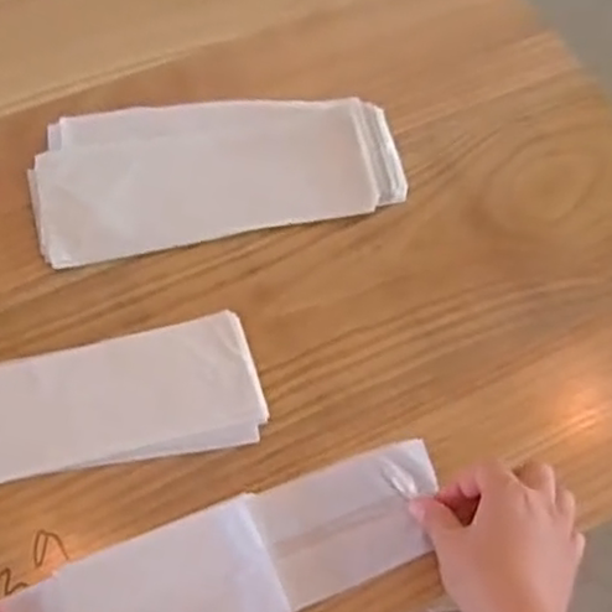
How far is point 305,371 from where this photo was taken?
591mm

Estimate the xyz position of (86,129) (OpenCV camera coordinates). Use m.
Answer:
(-0.177, -0.140, 0.661)

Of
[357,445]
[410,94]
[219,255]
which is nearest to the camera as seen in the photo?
[357,445]

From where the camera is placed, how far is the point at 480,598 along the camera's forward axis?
0.451 meters

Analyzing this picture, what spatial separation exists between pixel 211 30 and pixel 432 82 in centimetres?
19.7

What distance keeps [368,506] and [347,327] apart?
0.132 meters

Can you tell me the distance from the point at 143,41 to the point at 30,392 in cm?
34.0

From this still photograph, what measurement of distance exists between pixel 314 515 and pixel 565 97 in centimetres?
42.7

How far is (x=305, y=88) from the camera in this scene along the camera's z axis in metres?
0.716

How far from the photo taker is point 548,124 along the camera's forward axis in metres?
0.725

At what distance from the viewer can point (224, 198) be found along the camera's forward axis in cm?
65.1

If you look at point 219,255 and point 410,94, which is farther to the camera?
point 410,94

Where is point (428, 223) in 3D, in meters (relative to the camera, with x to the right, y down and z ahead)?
(0.093, -0.063, 0.667)

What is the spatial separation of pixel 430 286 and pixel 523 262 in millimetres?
77

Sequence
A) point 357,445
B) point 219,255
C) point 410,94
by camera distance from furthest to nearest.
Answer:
point 410,94 → point 219,255 → point 357,445

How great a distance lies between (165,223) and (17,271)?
0.117 metres

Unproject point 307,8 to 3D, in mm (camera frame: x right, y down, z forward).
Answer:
(-1, -262, 756)

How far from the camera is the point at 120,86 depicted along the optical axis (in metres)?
0.701

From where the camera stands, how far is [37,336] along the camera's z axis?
583 millimetres

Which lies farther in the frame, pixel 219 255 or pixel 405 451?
pixel 219 255

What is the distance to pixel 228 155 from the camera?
663 mm

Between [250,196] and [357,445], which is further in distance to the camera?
[250,196]

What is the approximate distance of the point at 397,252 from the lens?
0.650 meters
